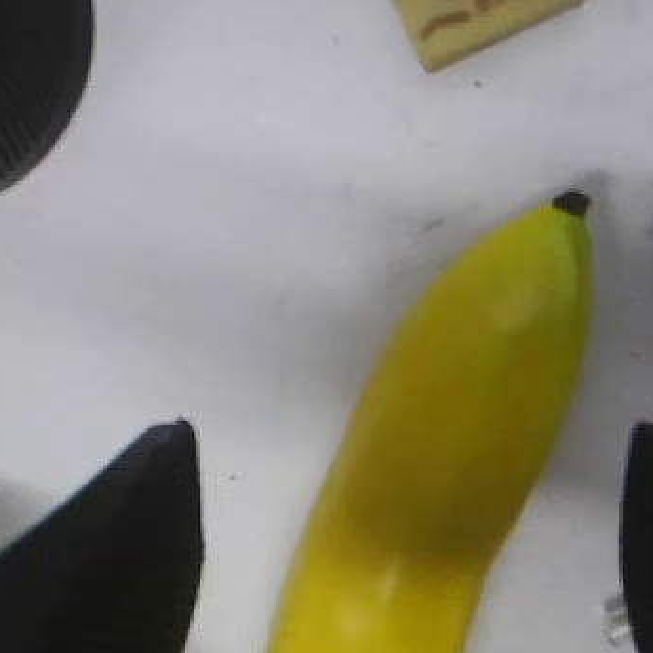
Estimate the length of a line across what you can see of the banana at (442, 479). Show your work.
Physical span ≈ 3.6 cm
Edges: (342, 440), (521, 511)
Span in pixels = √((521 − 342)² + (511 − 440)²) = 193 px
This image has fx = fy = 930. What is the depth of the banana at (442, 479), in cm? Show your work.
Depth = focal length × physical span / span in pixels = 930 × 3.6 / 193 = 17.3 cm
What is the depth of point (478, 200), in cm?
18.1
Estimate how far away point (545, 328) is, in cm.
15.9
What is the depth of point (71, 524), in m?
0.091
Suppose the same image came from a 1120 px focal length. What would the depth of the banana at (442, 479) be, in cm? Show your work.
Depth = focal length × physical span / span in pixels = 1120 × 3.6 / 193 = 20.9 cm
